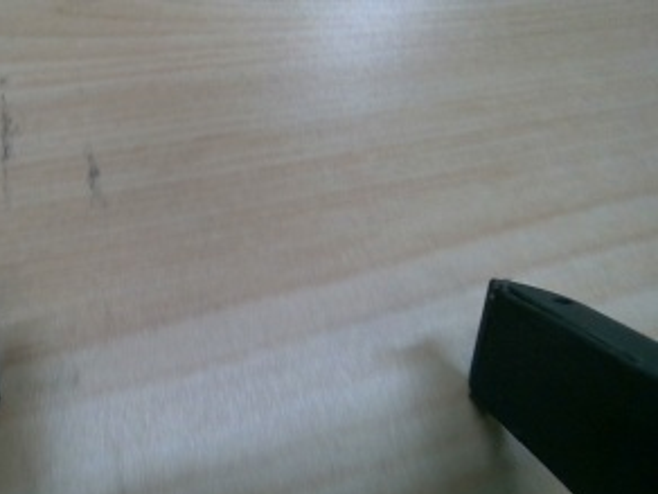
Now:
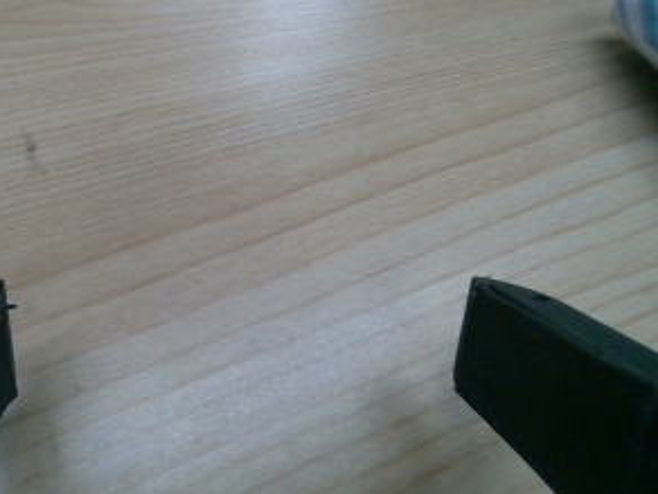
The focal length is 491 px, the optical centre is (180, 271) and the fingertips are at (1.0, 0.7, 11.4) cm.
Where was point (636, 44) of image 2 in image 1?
out of view
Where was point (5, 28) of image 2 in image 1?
[77, 24]
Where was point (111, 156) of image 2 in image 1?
[186, 192]
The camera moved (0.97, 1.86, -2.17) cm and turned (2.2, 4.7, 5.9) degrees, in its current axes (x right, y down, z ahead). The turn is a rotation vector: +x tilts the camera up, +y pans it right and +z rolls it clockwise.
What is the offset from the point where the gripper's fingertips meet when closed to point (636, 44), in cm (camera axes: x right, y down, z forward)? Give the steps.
In image 1: out of view, so can't triangulate
Estimated depth ≈ 14.9 cm
Right of the camera = (x - centre x) · depth / focal length = (636 - 180) · 14.9 / 491 = 13.8 cm
Down from the camera = (y - centre y) · depth / focal length = (44 - 271) · 14.9 / 491 = -6.9 cm
Offset = (right, down, depth) - fingertips = (13.8, -6.9, 14.9) - (1.0, 0.7, 11.4) = (12.8, -7.6, 3.5) cm
Would closing now pinch that exact spot? no
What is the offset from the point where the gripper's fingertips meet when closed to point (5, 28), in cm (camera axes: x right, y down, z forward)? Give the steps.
In image 1: (77, 24)
Lens distortion: small
Corrected for the turn = (77, 24) rotated by (-2.2, -4.7, -5.9) degrees = (12, 56)
Parallax in y = 56 - 28 = 28 px
Pixels from centre = 56 - 271 = -215 px
Depth = (focal length · move down - pixels from centre · move ahead) / parallax = (491 · 1.86 - (-215) · (-2.17)) / 28 = (913.26 - 466.55) / 28 = 446.71 / 28 = 16.0 cm
Right of the camera = (x - centre x) · depth / focal length = (5 - 180) · 16.0 / 491 = -5.7 cm
Down from the camera = (y - centre y) · depth / focal length = (28 - 271) · 16.0 / 491 = -7.9 cm
Offset = (right, down, depth) - fingertips = (-5.7, -7.9, 16.0) - (1.0, 0.7, 11.4) = (-6.7, -8.6, 4.6) cm
Would closing now pinch that exact spot? no
